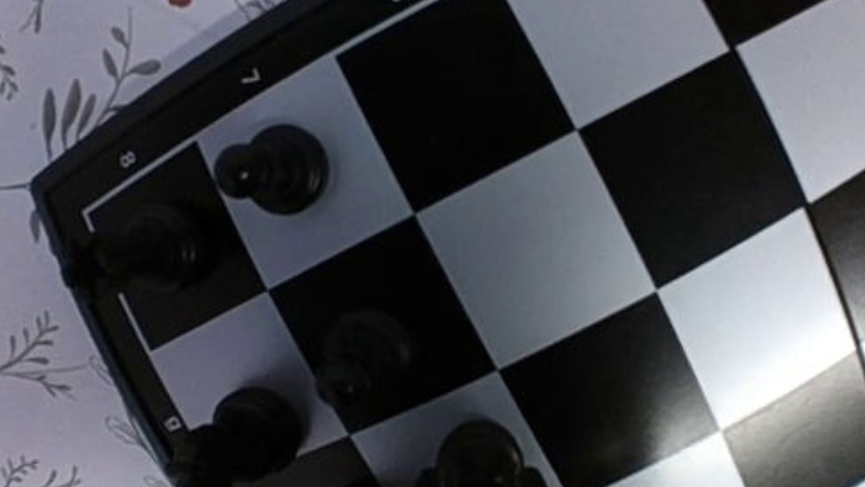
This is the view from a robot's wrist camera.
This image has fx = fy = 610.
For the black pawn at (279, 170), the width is 1.4 centimetres.
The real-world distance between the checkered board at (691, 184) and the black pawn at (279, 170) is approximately 7.0 centimetres.
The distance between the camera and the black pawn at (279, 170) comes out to 9.5 centimetres.
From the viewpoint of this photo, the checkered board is 10.2 centimetres away.
